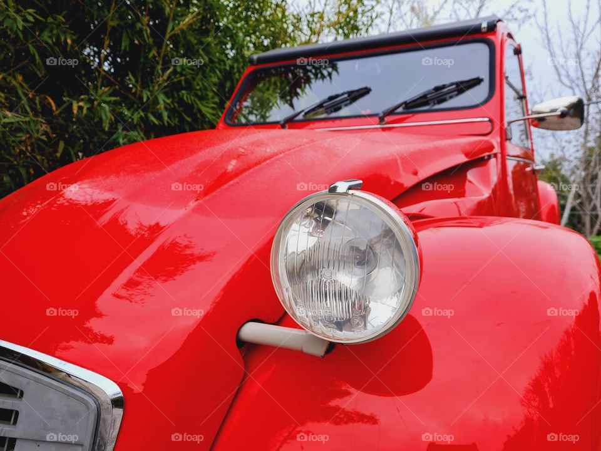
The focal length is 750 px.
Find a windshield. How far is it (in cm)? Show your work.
Location: (364, 72)
Edges: (234, 101), (489, 67)
Size in pixels = √((489 - 234)² + (101 - 67)²) = 257 px
Physical size ≈ 101.4 cm
Depth = focal length × physical size / size in pixels = 750 × 101.4 / 257 = 295.9 cm
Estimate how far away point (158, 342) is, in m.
1.781
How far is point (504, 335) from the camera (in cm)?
179.9
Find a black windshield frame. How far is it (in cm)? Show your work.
Location: (362, 54)
Edges: (229, 103), (494, 64)
Size in pixels = √((494 - 229)² + (103 - 64)²) = 268 px
Physical size ≈ 110.0 cm
Depth = focal length × physical size / size in pixels = 750 × 110.0 / 268 = 307.8 cm
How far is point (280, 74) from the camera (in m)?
3.231
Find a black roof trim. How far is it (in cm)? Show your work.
Location: (380, 40)
Edges: (250, 61), (500, 19)
Size in pixels = √((500 - 250)² + (61 - 19)²) = 254 px
Physical size ≈ 100.8 cm
Depth = focal length × physical size / size in pixels = 750 × 100.8 / 254 = 297.6 cm
